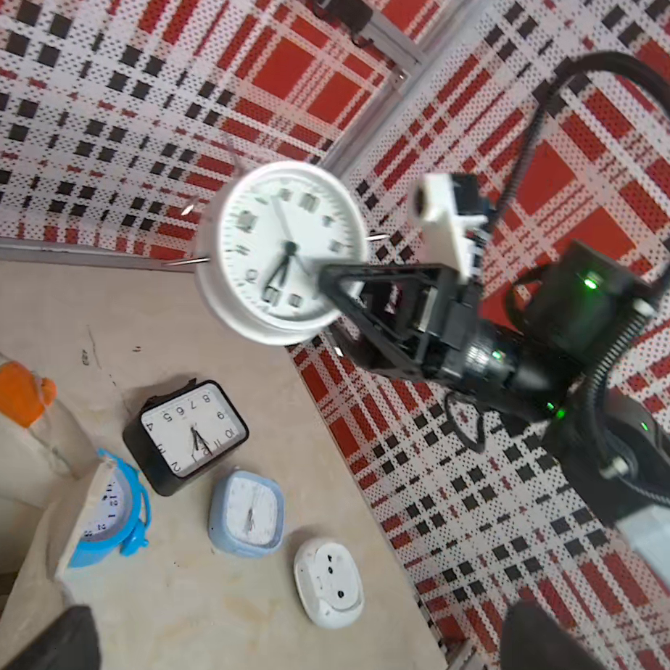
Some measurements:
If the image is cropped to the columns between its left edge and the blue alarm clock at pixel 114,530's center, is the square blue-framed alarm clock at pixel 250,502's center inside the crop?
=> No
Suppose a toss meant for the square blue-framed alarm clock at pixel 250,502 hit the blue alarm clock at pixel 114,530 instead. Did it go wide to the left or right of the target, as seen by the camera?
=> Left
